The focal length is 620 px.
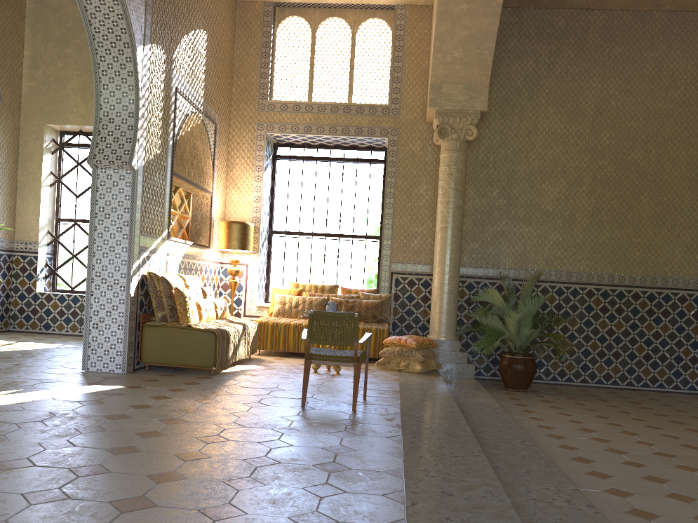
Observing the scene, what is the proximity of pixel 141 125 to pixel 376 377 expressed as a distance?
5.57 metres

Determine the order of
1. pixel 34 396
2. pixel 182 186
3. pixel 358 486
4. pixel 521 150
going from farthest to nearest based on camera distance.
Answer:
pixel 521 150 > pixel 182 186 > pixel 34 396 > pixel 358 486

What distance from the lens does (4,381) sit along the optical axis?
26.7 ft

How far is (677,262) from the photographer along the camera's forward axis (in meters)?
13.7

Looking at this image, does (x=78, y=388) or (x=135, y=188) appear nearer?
(x=78, y=388)

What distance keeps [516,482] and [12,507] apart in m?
4.10

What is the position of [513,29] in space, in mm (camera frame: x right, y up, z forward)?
(3657, 5169, 14199)

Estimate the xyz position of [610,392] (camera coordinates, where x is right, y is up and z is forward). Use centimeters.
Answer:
(553, -278, 1302)

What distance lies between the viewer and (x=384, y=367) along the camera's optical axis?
11752 millimetres

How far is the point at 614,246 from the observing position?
13.8 meters

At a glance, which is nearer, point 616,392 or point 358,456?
point 358,456

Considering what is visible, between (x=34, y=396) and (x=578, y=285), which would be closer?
(x=34, y=396)

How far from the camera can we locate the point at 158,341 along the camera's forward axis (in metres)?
9.72

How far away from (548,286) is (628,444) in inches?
236

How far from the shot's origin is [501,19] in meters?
14.2

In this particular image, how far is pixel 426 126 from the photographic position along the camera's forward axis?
46.7ft

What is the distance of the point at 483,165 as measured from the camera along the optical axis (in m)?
14.1

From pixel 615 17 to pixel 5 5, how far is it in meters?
13.6

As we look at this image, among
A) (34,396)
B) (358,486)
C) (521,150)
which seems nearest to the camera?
(358,486)

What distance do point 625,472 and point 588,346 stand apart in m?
7.28

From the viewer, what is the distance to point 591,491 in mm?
6070

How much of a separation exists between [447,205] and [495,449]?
283 inches

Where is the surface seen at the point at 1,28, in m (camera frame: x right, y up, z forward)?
(-7.77, 5.20, 14.20)
